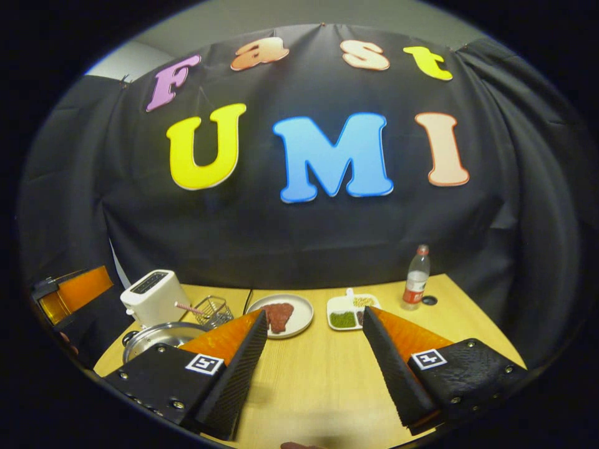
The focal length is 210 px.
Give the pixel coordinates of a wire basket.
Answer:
(212, 308)

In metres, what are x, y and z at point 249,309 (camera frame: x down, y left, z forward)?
(0.289, 0.154, 0.539)

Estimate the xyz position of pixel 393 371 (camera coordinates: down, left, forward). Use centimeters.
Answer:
(8.2, -4.5, 6.4)

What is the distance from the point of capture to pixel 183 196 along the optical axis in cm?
62.3

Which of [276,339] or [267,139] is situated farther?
[267,139]

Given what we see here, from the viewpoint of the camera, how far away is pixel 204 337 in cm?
9.4

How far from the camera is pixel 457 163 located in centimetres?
49.6

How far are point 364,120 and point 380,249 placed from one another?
0.475 meters

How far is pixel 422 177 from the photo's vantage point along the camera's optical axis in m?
0.534

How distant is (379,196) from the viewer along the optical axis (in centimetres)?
56.9

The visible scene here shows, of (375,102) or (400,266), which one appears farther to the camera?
(400,266)

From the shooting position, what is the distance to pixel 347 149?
54.7cm

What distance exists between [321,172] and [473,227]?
609 mm

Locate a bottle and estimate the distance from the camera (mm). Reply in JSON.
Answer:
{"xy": [416, 277], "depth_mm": 449}

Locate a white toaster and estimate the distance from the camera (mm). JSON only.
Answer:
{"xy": [153, 296], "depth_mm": 414}

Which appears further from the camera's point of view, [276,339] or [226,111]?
[226,111]

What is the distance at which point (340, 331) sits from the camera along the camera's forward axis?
0.454 metres

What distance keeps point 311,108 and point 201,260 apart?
0.721 m

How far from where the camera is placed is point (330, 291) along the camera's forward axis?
0.656m

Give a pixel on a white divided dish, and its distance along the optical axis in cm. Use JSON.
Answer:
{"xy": [349, 312], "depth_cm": 51.0}

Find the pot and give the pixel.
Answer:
[156, 337]

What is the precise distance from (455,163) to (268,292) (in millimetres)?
847
